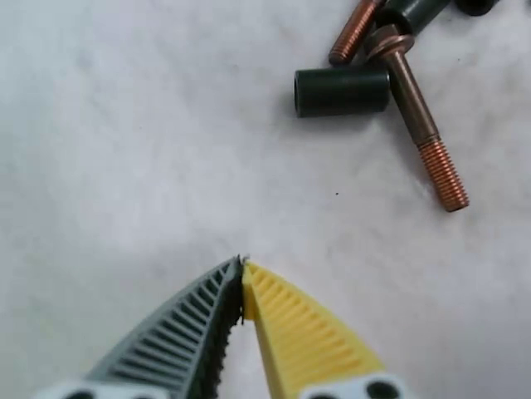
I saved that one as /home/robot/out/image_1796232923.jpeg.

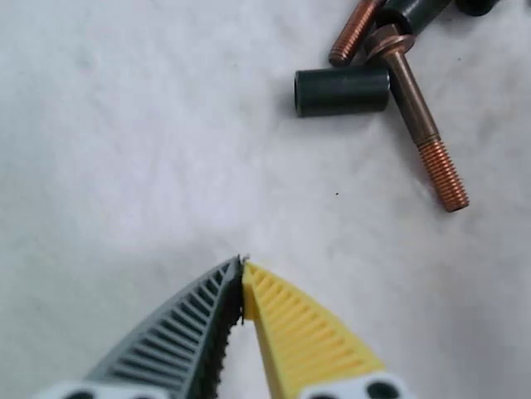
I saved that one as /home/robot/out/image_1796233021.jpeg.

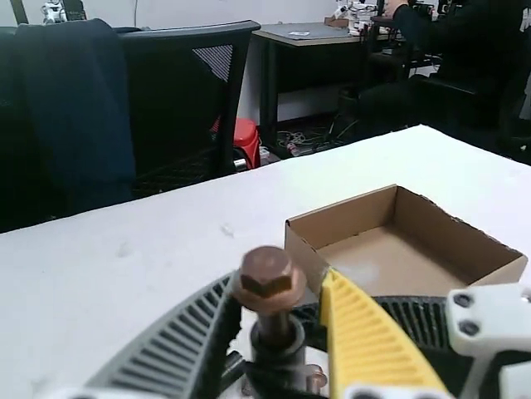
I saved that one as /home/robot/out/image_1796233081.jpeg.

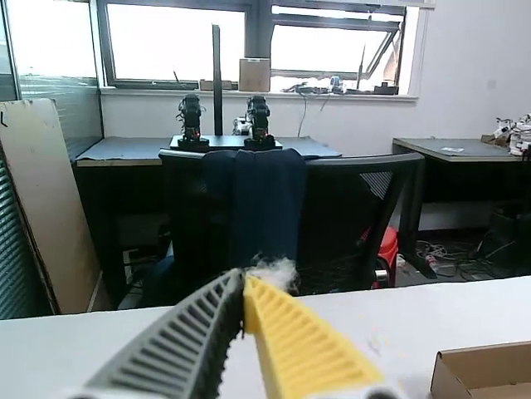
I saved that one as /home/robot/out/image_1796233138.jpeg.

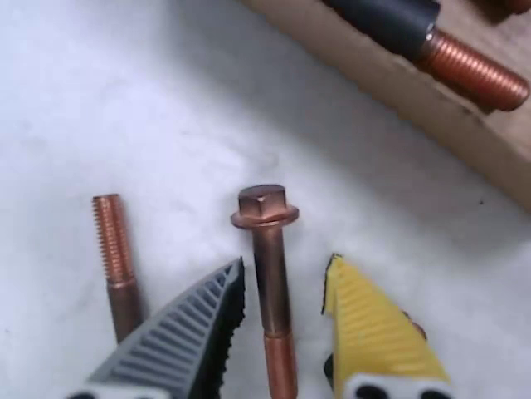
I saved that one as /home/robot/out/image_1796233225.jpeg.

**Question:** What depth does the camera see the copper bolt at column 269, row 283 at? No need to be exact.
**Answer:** 11cm

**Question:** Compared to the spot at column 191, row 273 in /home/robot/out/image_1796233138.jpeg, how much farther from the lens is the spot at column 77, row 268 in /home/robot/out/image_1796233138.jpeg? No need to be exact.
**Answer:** 51cm

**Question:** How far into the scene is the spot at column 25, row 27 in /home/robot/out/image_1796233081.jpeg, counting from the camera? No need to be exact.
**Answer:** 40cm

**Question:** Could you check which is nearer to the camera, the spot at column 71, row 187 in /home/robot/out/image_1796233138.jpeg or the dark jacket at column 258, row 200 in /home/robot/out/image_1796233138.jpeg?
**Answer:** The dark jacket at column 258, row 200 in /home/robot/out/image_1796233138.jpeg

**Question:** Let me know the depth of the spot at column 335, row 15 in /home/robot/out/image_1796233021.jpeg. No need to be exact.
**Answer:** 16cm

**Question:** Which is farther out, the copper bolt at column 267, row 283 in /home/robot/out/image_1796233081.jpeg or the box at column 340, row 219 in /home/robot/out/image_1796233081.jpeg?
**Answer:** The box

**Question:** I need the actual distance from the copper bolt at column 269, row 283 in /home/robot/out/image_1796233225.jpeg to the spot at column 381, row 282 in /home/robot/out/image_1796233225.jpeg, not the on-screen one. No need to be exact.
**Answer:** 3cm

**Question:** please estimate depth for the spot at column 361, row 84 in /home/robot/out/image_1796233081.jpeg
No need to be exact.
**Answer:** 185cm

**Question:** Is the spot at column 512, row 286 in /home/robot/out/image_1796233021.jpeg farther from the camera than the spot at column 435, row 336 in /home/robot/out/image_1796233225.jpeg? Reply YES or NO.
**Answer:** YES

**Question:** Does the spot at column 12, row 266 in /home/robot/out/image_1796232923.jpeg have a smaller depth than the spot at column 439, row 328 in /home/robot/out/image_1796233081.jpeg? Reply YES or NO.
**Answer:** NO

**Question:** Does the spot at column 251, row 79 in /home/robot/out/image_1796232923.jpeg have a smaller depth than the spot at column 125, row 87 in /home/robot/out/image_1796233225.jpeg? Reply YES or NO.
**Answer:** NO

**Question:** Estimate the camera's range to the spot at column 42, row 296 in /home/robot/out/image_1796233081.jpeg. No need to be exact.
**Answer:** 34cm

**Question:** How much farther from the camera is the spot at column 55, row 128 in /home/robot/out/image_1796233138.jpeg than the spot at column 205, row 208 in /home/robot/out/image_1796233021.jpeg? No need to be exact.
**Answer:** 104cm

